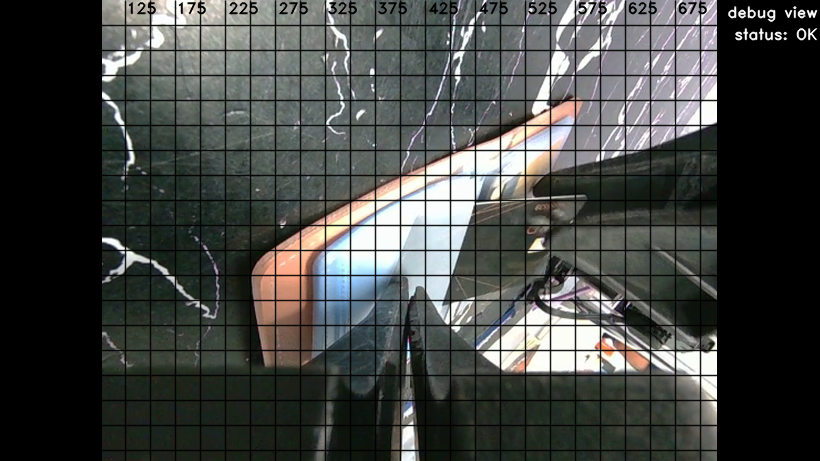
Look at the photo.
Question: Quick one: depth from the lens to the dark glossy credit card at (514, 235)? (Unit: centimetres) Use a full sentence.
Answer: The distance from the camera to the dark glossy credit card at (514, 235) is 16.7 cm.

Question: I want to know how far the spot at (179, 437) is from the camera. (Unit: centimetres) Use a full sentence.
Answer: The range from the camera to the spot at (179, 437) is 3.1 cm.

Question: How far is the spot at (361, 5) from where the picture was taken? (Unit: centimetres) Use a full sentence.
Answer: The distance between the camera and the spot at (361, 5) comes out to 7.7 cm.

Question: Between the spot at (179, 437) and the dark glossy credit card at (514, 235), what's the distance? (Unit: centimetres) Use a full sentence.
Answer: The real-world distance between the spot at (179, 437) and the dark glossy credit card at (514, 235) is approximately 14.9 cm.

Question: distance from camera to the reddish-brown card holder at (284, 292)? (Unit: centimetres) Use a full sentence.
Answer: The distance between the lens and the reddish-brown card holder at (284, 292) is 10.3 cm.

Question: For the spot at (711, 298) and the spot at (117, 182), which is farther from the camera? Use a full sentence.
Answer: As for the spot at (711, 298) and the spot at (117, 182), the farther away is the spot at (711, 298).

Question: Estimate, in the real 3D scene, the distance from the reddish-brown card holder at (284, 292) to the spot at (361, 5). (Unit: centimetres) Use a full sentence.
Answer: The estimated distance from the spot at (361, 5) to the reddish-brown card holder at (284, 292) is 6.4 cm.

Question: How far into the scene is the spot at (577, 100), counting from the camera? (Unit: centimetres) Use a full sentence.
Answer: The estimated depth of the spot at (577, 100) from the camera is 18.5 cm.

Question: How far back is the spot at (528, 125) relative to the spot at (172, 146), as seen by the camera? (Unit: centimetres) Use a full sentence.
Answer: Depth-wise, the spot at (528, 125) exceeds the spot at (172, 146) by 9.4 cm.

